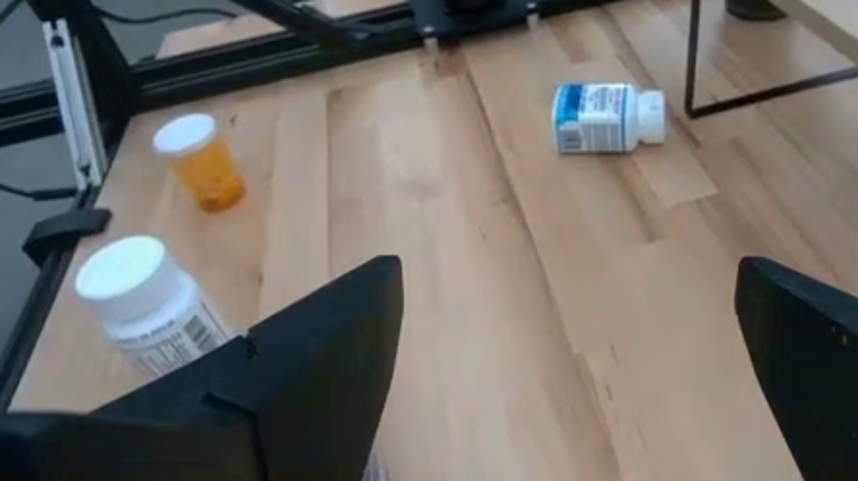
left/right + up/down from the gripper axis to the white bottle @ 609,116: Right by 55 mm and down by 67 mm.
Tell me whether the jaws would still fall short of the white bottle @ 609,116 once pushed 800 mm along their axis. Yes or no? No.
